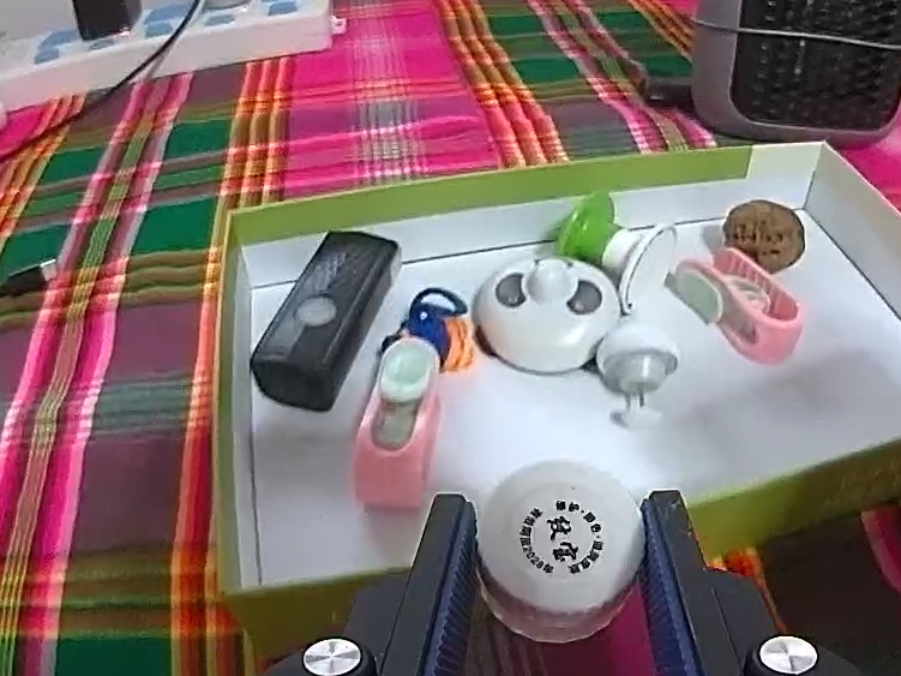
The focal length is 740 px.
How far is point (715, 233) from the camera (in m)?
0.30
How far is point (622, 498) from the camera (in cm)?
11.5
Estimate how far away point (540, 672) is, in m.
0.17
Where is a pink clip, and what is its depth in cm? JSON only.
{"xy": [732, 293], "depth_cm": 24.4}
